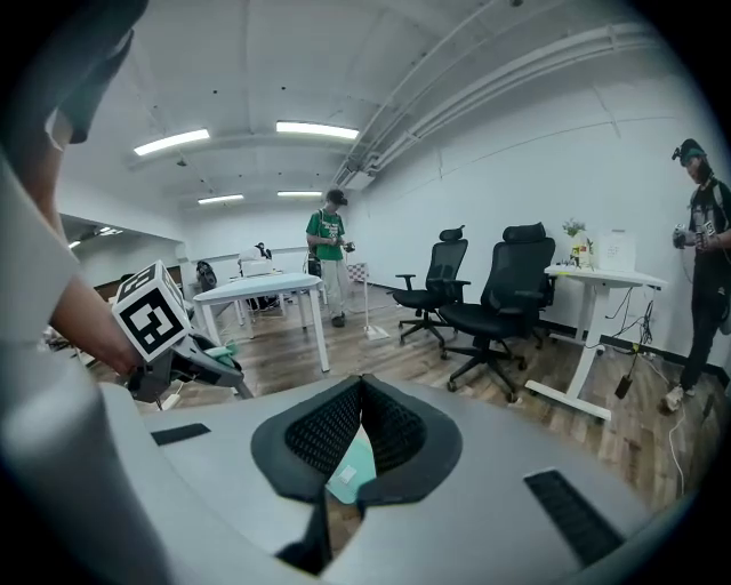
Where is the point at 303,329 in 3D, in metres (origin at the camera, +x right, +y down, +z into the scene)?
(-0.812, 0.539, 2.263)

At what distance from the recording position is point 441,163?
2.351 m

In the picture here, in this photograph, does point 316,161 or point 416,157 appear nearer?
point 416,157

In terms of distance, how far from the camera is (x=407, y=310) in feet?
8.804

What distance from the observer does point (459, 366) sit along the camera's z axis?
1173mm

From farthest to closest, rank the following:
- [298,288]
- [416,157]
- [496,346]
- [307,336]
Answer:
[416,157] > [307,336] > [496,346] > [298,288]

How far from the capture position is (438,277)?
70.43 inches

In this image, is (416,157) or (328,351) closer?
(328,351)

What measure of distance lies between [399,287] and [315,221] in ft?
8.581

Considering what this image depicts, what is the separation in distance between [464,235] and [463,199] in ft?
1.826

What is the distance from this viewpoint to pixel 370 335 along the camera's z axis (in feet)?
6.108

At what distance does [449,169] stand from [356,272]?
2.545 meters

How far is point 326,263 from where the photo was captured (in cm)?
214.5

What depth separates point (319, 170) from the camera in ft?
13.466

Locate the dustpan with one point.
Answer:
[348,465]

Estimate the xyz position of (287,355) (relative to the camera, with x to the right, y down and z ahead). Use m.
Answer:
(-0.755, 0.659, 1.590)

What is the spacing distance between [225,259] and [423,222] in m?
5.738

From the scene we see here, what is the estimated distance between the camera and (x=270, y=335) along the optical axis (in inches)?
82.99
